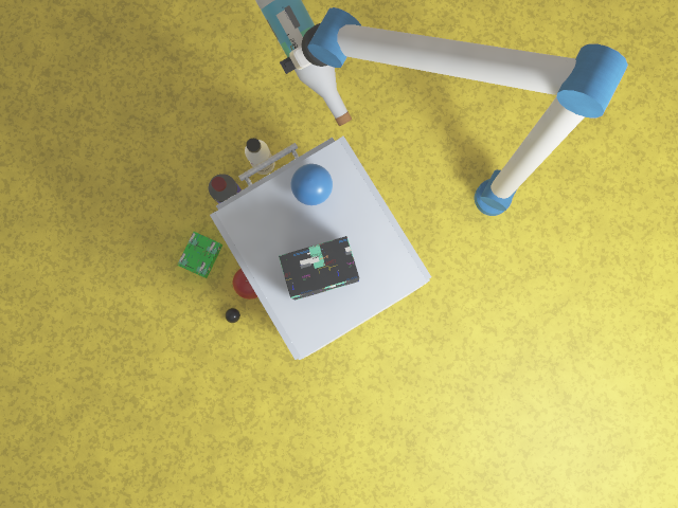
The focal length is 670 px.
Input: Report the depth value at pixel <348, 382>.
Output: 5.0 feet
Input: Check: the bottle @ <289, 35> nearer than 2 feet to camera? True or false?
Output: false
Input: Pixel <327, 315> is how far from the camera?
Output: 3.5 feet
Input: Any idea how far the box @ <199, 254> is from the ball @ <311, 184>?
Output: 1.9 feet
